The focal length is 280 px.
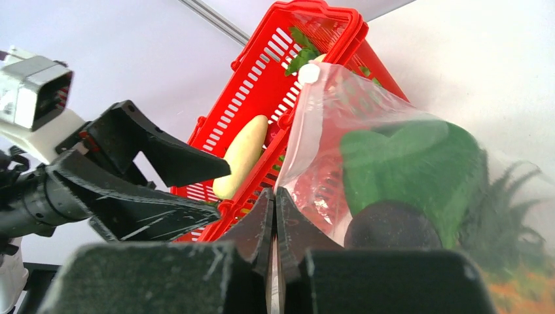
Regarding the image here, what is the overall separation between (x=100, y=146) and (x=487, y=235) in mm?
399

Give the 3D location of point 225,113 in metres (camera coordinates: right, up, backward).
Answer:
(-0.115, 0.103, -0.630)

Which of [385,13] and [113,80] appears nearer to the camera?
[385,13]

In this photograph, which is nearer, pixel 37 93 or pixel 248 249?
pixel 248 249

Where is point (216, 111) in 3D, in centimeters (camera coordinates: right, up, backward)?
(-13.1, 10.3, -60.9)

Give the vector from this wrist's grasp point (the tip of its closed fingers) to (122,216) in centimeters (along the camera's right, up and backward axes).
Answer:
(-11.8, -2.6, -6.7)

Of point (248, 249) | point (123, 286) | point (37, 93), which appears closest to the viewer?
point (123, 286)

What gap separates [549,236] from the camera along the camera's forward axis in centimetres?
29.3

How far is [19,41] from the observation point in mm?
660

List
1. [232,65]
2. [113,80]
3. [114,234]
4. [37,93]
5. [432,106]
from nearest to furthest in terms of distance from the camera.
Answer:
[37,93], [114,234], [432,106], [232,65], [113,80]

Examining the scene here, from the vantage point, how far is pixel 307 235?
0.273 feet

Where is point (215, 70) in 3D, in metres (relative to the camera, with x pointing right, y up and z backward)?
(-0.199, 0.287, -0.914)

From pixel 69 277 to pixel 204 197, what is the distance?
0.608 meters

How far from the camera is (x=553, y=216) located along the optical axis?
300 millimetres

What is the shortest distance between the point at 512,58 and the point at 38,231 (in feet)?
1.978

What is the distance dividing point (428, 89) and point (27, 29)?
889 millimetres

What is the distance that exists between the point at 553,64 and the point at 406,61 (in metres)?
0.224

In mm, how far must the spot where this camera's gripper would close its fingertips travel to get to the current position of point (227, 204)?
233

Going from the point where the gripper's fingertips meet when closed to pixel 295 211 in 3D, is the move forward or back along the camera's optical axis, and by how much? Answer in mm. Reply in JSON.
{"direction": "back", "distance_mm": 44}

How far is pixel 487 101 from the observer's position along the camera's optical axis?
0.402 metres

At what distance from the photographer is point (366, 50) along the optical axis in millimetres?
337

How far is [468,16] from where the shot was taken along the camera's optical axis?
479mm

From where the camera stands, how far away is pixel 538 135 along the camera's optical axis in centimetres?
34.0

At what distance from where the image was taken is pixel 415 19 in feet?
1.868

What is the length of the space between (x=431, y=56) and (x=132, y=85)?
0.743m

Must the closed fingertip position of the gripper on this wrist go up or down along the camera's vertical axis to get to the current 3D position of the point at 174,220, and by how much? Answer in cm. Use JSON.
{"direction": "down", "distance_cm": 3.1}

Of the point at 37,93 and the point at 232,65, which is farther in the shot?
the point at 232,65
